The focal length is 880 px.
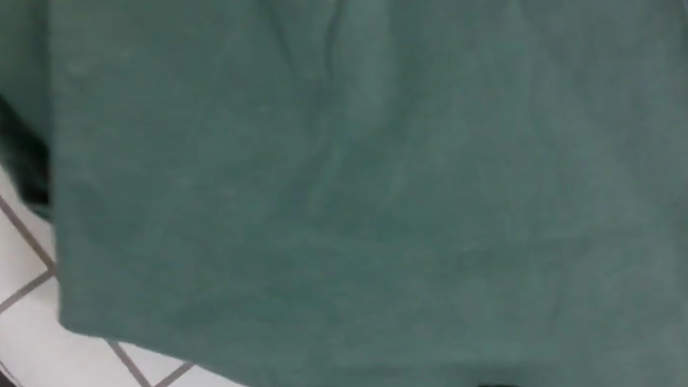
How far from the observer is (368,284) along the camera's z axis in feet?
0.898

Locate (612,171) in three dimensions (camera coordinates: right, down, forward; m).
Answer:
(0.082, -0.007, 0.269)

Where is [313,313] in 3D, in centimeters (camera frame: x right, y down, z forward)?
(-1.0, 3.7, 27.5)

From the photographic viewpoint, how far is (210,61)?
0.275 meters

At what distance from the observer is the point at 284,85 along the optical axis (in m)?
0.274

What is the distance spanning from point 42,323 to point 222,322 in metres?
0.057

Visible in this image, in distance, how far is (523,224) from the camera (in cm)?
27.1

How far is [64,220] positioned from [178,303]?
0.043 metres

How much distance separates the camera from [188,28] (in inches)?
10.86

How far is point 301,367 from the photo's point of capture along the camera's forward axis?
27.6 cm

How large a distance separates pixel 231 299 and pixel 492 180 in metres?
0.089

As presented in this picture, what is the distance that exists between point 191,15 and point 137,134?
0.040 metres

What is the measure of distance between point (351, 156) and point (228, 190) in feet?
0.129

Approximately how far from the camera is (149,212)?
0.908ft

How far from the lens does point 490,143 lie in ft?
0.890

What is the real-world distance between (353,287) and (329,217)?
0.023 metres

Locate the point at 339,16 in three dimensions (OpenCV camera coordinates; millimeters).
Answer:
(-1, -54, 273)

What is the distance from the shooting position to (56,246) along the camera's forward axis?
277 millimetres
